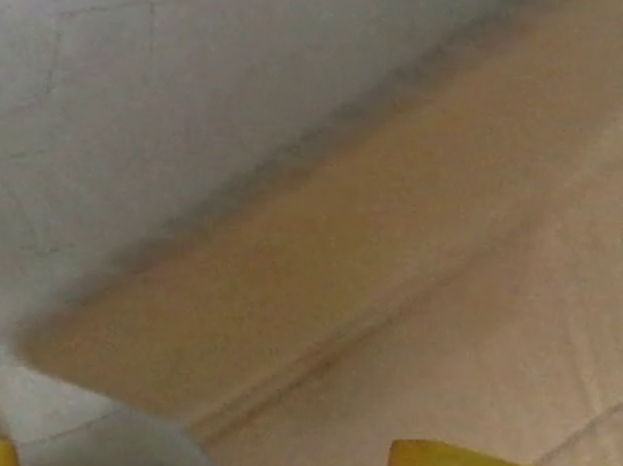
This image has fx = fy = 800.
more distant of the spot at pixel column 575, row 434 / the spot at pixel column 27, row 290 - The spot at pixel column 575, row 434.
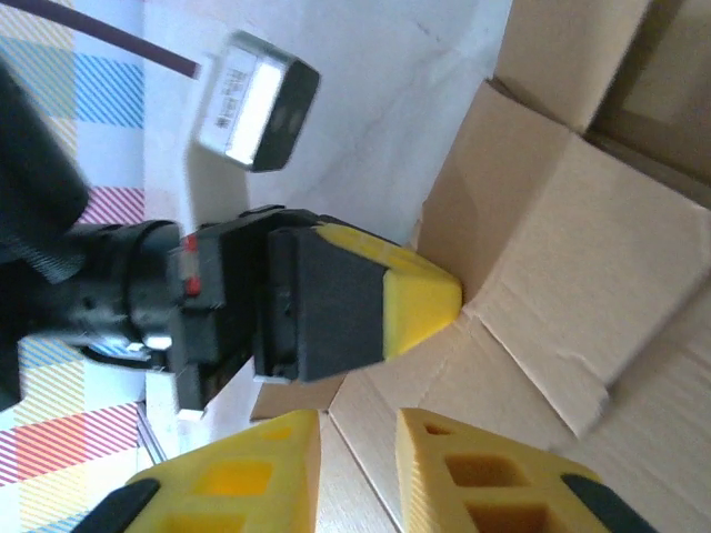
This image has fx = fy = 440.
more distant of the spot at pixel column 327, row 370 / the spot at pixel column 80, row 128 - The spot at pixel column 80, row 128.
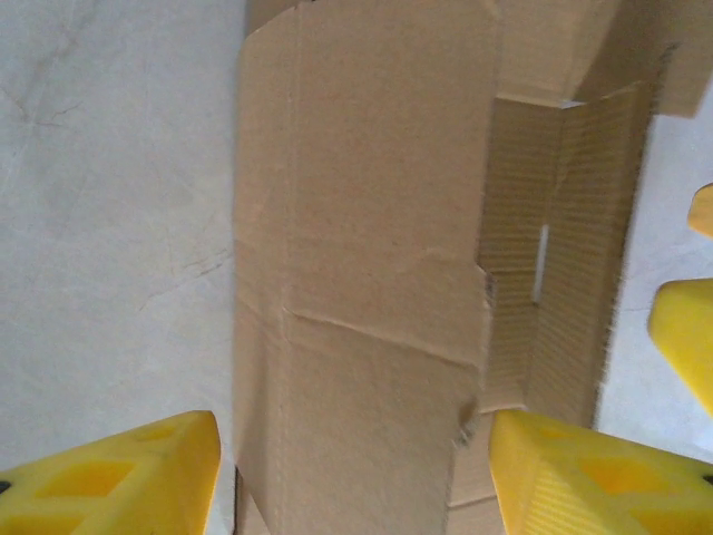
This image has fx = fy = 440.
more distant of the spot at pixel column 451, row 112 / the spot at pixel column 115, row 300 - The spot at pixel column 115, row 300.
